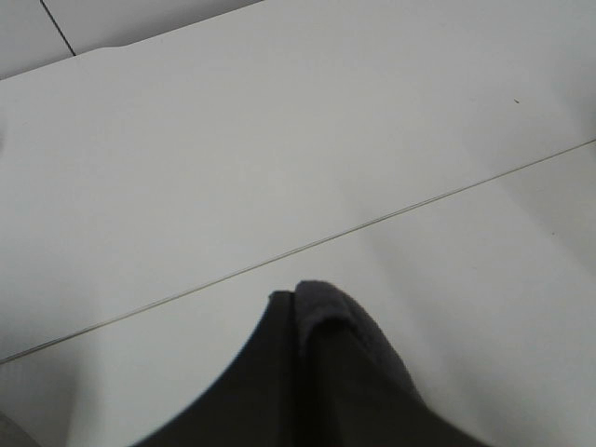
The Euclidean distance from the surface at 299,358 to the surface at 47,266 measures 53.1 centimetres.
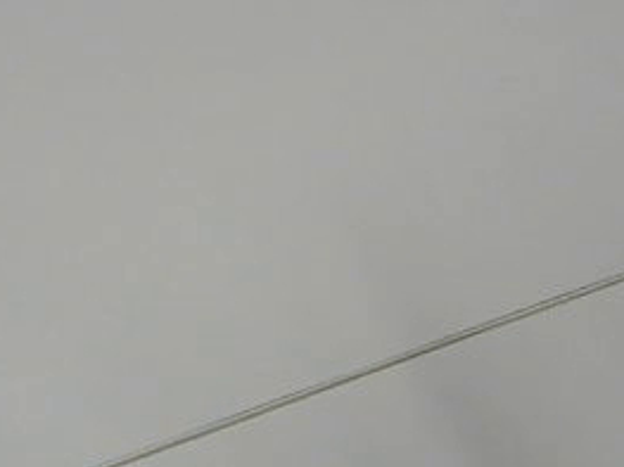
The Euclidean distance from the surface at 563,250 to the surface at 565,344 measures 5.3 centimetres.
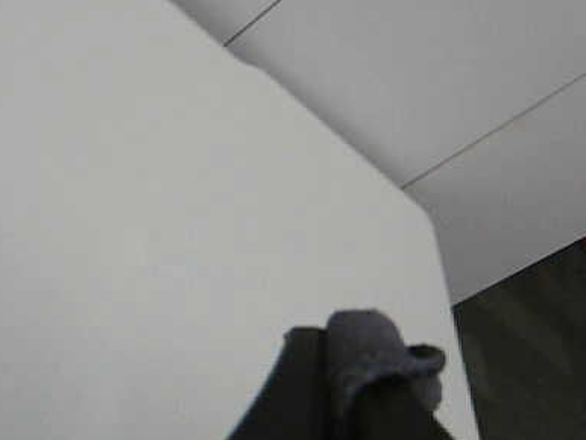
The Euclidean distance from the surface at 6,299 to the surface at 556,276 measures 425.2 centimetres.
